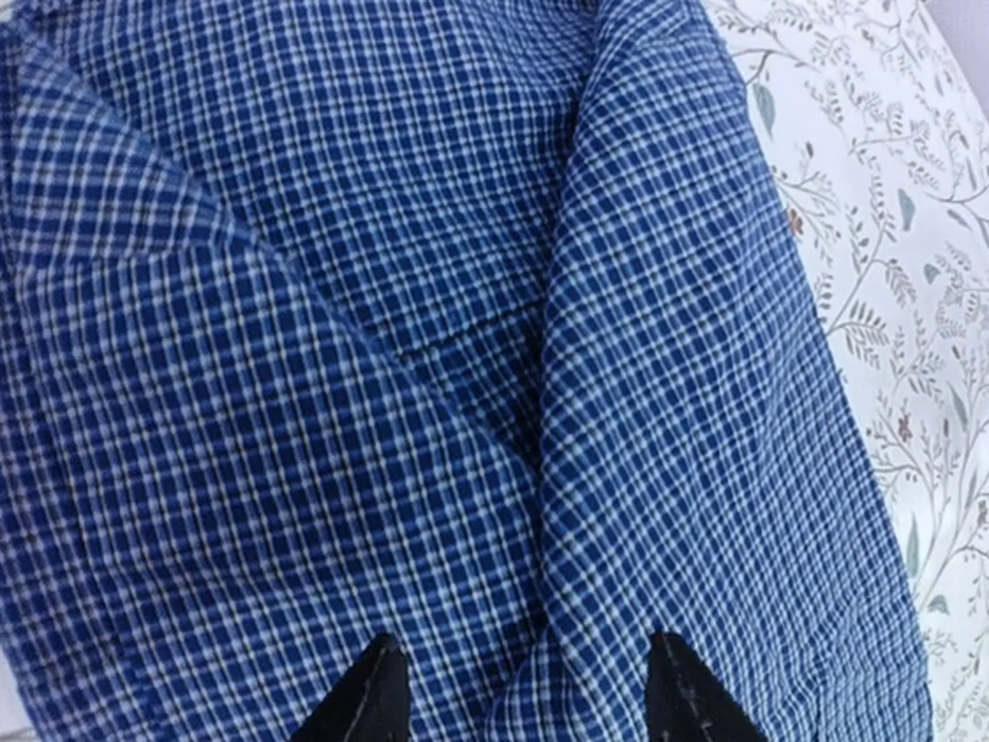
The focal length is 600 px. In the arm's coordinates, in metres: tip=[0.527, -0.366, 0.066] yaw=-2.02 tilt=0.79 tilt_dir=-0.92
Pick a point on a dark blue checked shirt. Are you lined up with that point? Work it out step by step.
Dark blue checked shirt: pixel (388, 300)
Where the gripper would land, going straight down: (459, 619)
Offset right in the picture: about -0.016 m
Offset up in the picture: about 0.078 m
Picture right, in the arm's axes = (cos(yaw), sin(yaw)) = (cos(-2.02), sin(-2.02)) = (-0.434, -0.901)
Picture up, in the arm's axes = (-sin(yaw), cos(yaw)) = (0.901, -0.434)
Move = offset right * picture right + offset up * picture up = -0.016 * (-0.434, -0.901) + 0.078 * (0.901, -0.434) = (0.077, -0.019) m
Goal = tip + move = (0.527, -0.366) + (0.077, -0.019) = (0.604, -0.385) m
Distance to move = sqrt(0.077^2 + (-0.019)^2) = 0.079 m
Lined up (within 0.02 m)? 0.079 >= 0.02, so no
